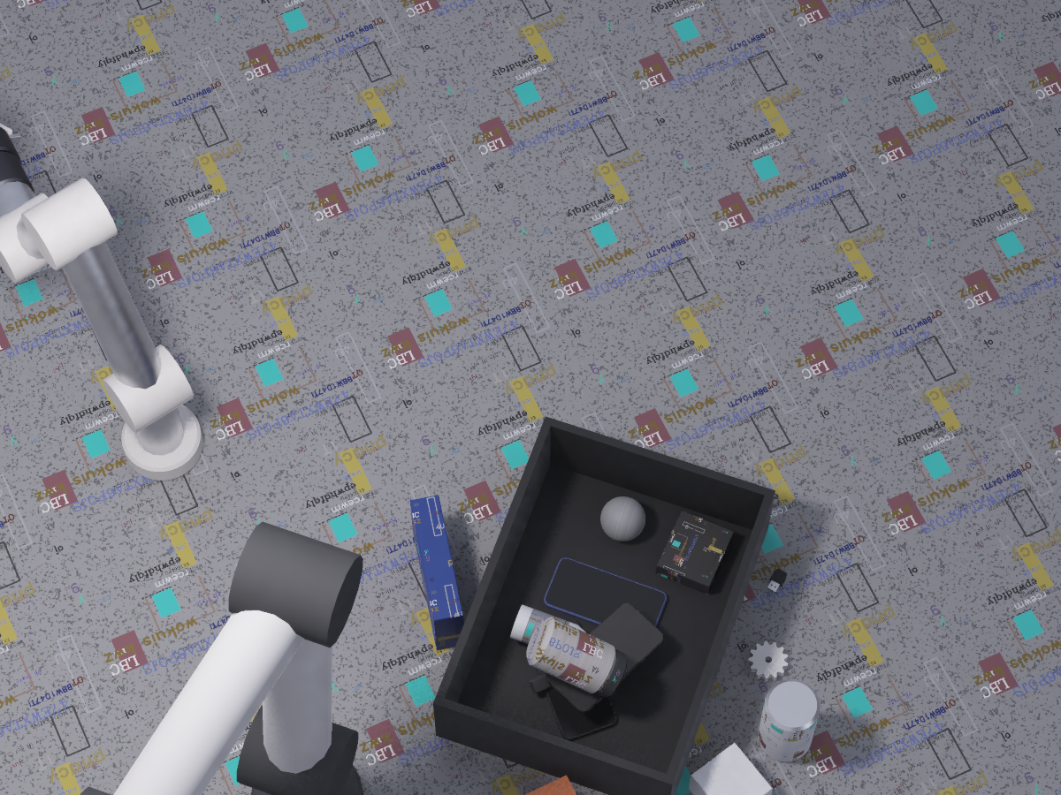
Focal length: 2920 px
1. For this image, determine the depth of the gear at pixel (765,666).
3.6 metres.
2. Tell me the distance from the camera to the plug at pixel (776,579).
3.7 metres.
3. What depth would a depth sensor at the camera report for the box at pixel (694,552)?
3.7 metres.
